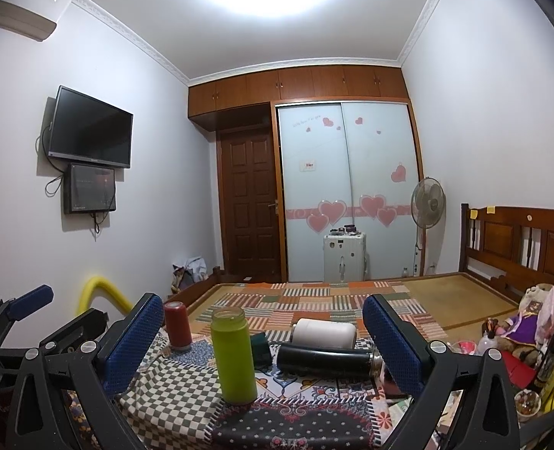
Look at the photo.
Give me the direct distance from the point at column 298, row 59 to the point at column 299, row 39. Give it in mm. around 402mm
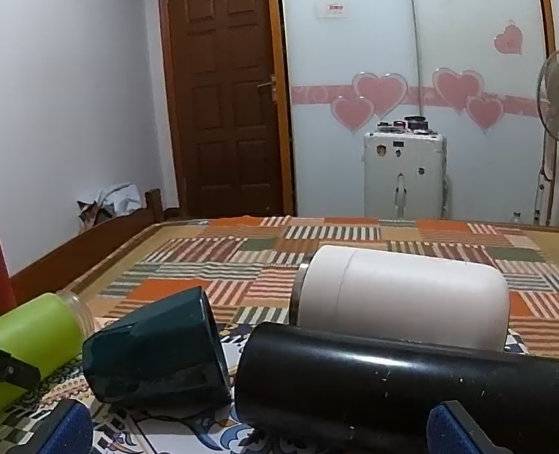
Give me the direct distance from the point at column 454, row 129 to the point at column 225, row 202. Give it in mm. around 1678mm
